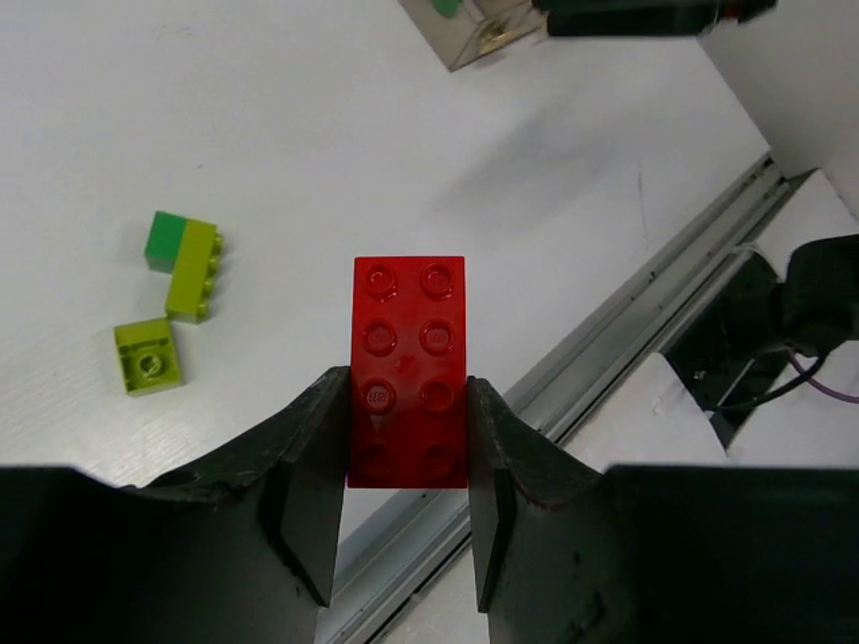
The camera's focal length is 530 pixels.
Sanity check: how long is the yellow-green lego near (197,260) really? A rough figure will do. Spell it out. Seven centimetres.
How far is the yellow-green lego near (197,260) located from the red lego near (410,443)? A rough figure will do. Spell it out. Thirty centimetres.
What's the camera's distance to the yellow-green lego near (197,260)? A rough figure will do. Spell it out. Thirty-four centimetres.
